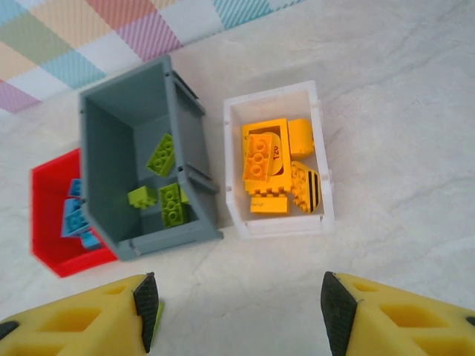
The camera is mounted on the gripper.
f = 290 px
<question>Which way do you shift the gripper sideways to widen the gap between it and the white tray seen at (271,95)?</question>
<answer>left</answer>
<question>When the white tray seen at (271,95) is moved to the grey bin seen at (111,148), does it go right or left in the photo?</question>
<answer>left</answer>
